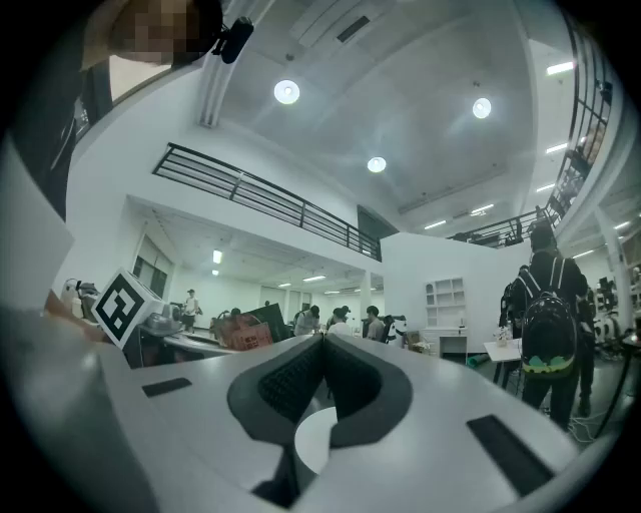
> the depth at the spot at (384,224)?
(A) 24 feet
(B) 35 feet
(A) 24 feet
> The spot at (361,233) from the spot at (397,337), distance?
(A) 11 feet
(B) 5 feet
(C) 24 feet
(A) 11 feet
> What's the as-the-crow-flies distance from the spot at (189,175) to the spot at (404,269)?
(A) 14 feet
(B) 20 feet
(B) 20 feet
> From this vantage point, how far off is the spot at (397,337)?
(A) 6 feet
(B) 22 feet
(C) 11 feet
(C) 11 feet
> The spot at (189,175) and the spot at (441,253): which is further from the camera?
(A) the spot at (441,253)
(B) the spot at (189,175)
(A) the spot at (441,253)
> Estimate depth: the spot at (276,252).
(A) 4 feet
(B) 2 feet
(C) 7 feet
(D) 13 feet
(D) 13 feet
> How far is the spot at (361,233) from me, looking through this camera?
(A) 17 feet
(B) 8 feet
(C) 35 feet
(D) 74 feet
(A) 17 feet
